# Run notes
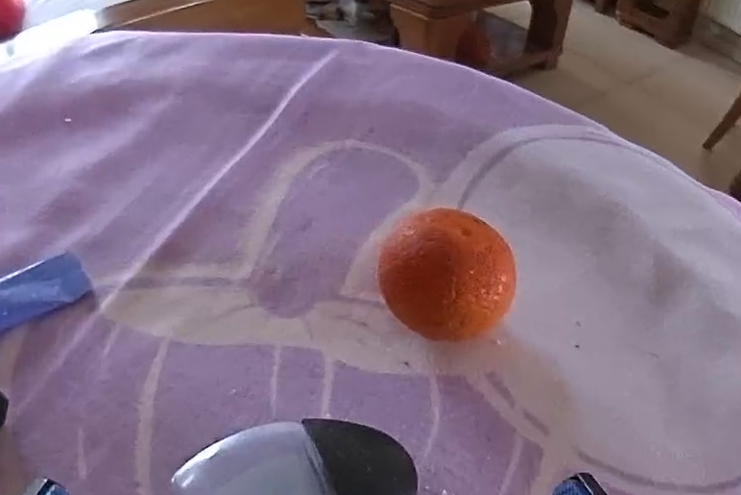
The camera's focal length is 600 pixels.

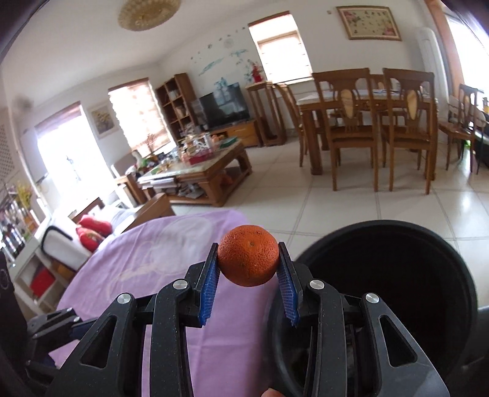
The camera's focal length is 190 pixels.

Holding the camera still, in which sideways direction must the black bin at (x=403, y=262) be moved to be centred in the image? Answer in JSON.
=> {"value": "left"}
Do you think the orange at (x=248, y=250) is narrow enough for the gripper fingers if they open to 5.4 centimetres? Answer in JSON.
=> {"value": true}
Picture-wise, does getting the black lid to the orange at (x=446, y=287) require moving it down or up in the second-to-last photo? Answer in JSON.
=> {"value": "up"}
